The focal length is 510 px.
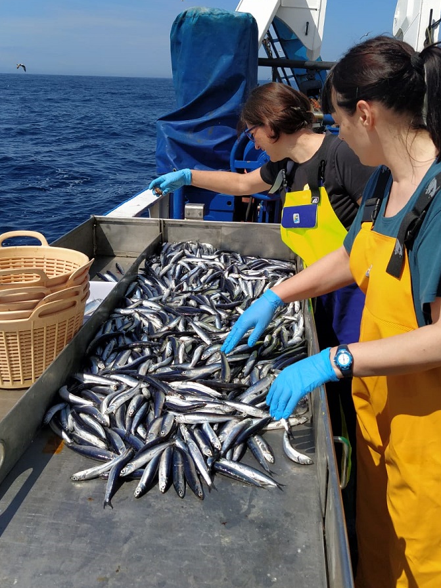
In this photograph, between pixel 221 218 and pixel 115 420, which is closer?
pixel 115 420

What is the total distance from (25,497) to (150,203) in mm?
5028

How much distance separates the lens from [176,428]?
8.90 ft

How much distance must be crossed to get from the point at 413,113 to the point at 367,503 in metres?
2.05

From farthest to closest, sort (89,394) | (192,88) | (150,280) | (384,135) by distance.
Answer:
1. (192,88)
2. (150,280)
3. (89,394)
4. (384,135)

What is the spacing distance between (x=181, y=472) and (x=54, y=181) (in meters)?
21.7

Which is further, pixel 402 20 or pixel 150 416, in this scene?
pixel 402 20

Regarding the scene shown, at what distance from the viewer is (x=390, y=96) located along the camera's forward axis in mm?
1937

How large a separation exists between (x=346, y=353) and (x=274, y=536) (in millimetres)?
783

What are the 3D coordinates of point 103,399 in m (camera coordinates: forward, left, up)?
(2.88, 0.64, -0.57)

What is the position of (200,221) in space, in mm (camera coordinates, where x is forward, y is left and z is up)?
(5299, 204, 761)

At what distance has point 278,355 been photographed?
11.0ft

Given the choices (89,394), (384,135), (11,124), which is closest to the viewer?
(384,135)

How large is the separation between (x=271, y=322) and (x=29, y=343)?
170 centimetres

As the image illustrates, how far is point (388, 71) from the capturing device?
1913 mm

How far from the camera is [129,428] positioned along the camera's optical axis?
2693mm

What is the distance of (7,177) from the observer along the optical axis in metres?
22.6

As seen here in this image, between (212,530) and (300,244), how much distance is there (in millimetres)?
2389

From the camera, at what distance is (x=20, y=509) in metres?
2.23

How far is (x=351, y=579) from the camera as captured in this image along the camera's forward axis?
154 centimetres

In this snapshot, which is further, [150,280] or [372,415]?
[150,280]

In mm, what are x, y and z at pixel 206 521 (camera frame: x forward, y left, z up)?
(2175, 56, -930)

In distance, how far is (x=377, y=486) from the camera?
270 cm
